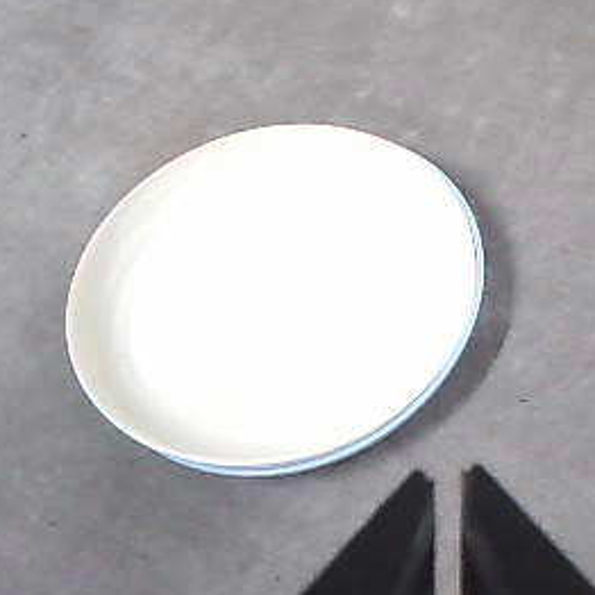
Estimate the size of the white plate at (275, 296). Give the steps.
Real size ~ 21.2 cm
Edges: (69, 299), (480, 299)
Size in the image = 480 - 69 = 411 px
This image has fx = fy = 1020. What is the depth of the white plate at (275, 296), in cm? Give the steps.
Depth = focal length * real size / size in the image = 1020 * 21.2 / 411 = 52.6 cm
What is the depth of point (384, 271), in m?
0.511
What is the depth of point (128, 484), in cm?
48.7
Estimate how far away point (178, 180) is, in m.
0.563
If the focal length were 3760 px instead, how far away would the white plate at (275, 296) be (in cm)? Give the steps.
Depth = focal length * real size / size in the image = 3760 * 21.2 / 411 = 193.9 cm
